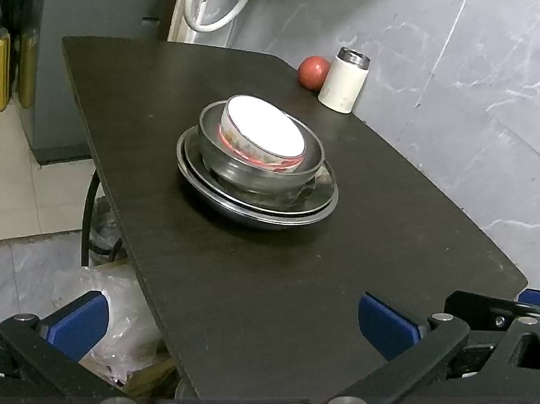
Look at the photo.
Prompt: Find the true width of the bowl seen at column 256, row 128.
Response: Approximately 3.4 inches

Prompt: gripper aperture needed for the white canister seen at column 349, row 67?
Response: Approximately 2.5 inches

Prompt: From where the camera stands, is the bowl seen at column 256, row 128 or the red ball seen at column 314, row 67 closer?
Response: The bowl

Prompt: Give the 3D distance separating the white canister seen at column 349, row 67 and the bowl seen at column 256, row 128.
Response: Approximately 14.5 inches

